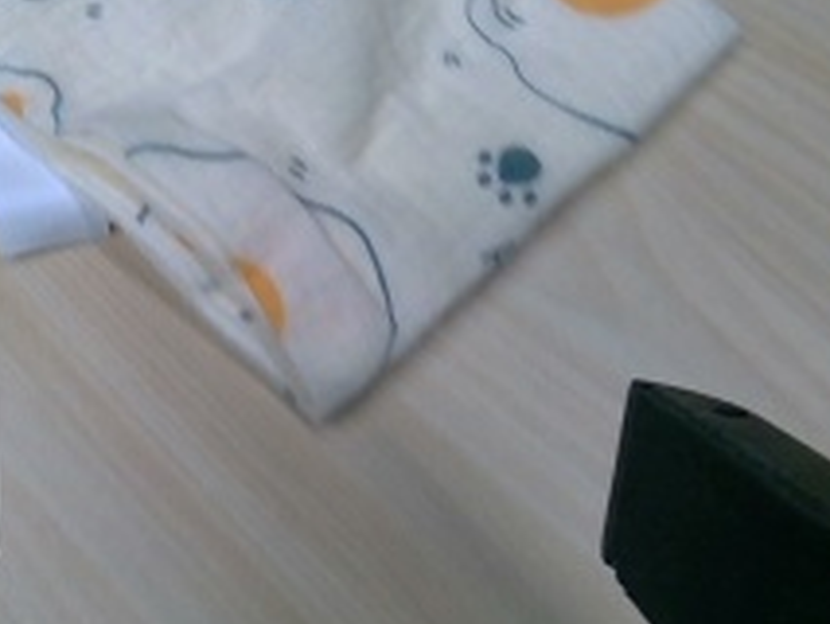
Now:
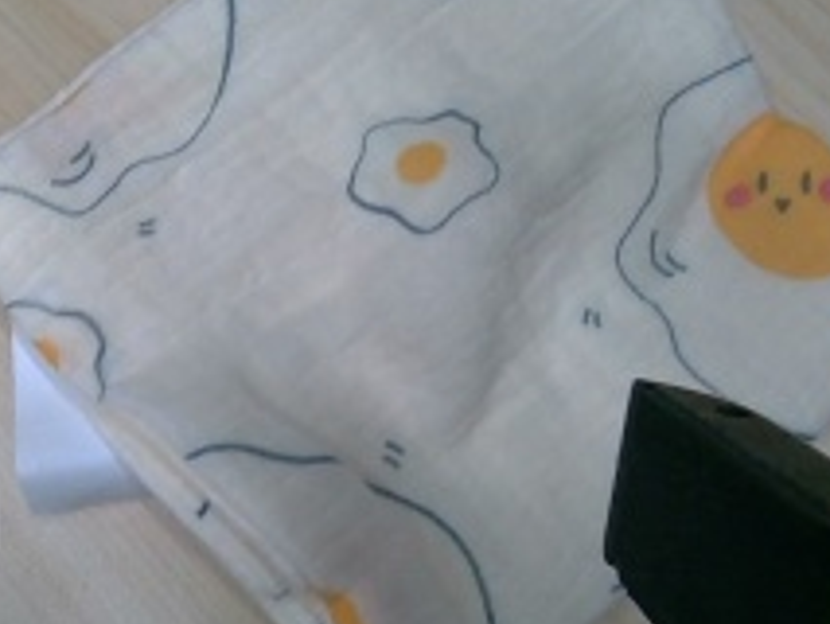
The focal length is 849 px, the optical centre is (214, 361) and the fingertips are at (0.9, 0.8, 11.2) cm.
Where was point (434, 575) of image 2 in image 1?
[334, 247]
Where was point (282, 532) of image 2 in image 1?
[206, 209]
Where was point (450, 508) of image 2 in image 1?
[347, 206]
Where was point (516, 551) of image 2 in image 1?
[401, 231]
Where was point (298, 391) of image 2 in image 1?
[218, 120]
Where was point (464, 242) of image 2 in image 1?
out of view
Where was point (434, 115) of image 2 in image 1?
out of view
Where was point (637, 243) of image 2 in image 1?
[482, 0]
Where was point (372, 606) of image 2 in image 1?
[283, 269]
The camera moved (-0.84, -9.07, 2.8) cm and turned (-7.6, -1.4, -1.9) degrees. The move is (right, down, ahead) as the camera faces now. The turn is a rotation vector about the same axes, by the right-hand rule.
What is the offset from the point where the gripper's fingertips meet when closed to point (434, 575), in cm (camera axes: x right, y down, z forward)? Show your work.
Match in image 1: (334, 247)
Lens distortion: small
With the camera's turn undone = (334, 247) rotated by (7.6, 1.4, 1.9) degrees = (365, 133)
Parallax in y = 133 - 575 = -442 px
Pixels from centre = 133 - 361 = -228 px
Depth = (focal length × move down - pixels from centre × move ahead) / parallax = (849 × (-9.07) - (-228) × 2.8) / (-442) = (-7700.43 - (-638.4)) / (-442) = -7062.03 / (-442) = 16.0 cm
Right of the camera = (x - centre x) × depth / focal length = (434 - 214) × 16.0 / 849 = 4.1 cm
Down from the camera = (y - centre y) × depth / focal length = (575 - 361) × 16.0 / 849 = 4.0 cm
Offset = (right, down, depth) - fingertips = (4.1, 4.0, 16.0) - (0.9, 0.8, 11.2) = (3.2, 3.2, 4.8) cm
Between the fingers? no
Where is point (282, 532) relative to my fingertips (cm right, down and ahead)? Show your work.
Match in image 1: (206, 209)
Lens distortion: small
With the camera's turn undone = (206, 209) rotated by (7.6, 1.4, 1.9) degrees = (234, 89)
Parallax in y = 89 - 532 = -443 px
Pixels from centre = 89 - 361 = -272 px
Depth = (focal length × move down - pixels from centre × move ahead) / parallax = (849 × (-9.07) - (-272) × 2.8) / (-443) = (-7700.43 - (-761.6)) / (-443) = -6938.83 / (-443) = 15.7 cm
Right of the camera = (x - centre x) × depth / focal length = (282 - 214) × 15.7 / 849 = 1.3 cm
Down from the camera = (y - centre y) × depth / focal length = (532 - 361) × 15.7 / 849 = 3.2 cm
Offset = (right, down, depth) - fingertips = (1.3, 3.2, 15.7) - (0.9, 0.8, 11.2) = (0.4, 2.4, 4.5) cm
Between the fingers? no
